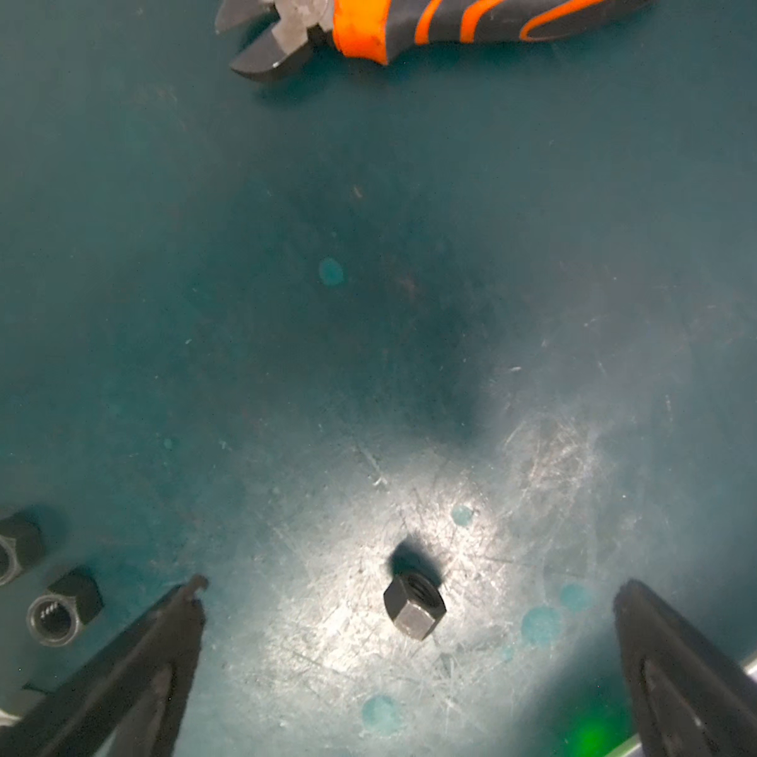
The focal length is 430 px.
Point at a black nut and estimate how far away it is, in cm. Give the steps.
Pixel: (67, 605)
Opposite edges: (46, 590), (82, 629)
Apparent size = sqrt((82 - 46)^2 + (629 - 590)^2) = 53 px
Physical size: about 2.0 cm
Depth = focal length * physical size / apparent size = 430 * 2.0 / 53 = 16.2 cm
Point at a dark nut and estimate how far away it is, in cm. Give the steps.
Pixel: (416, 605)
Opposite edges: (396, 625), (430, 581)
Apparent size = sqrt((430 - 396)^2 + (625 - 581)^2) = 56 px
Physical size: about 2.0 cm
Depth = focal length * physical size / apparent size = 430 * 2.0 / 56 = 15.4 cm
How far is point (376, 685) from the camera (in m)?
0.177
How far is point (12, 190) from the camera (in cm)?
16.2
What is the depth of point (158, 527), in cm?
17.3
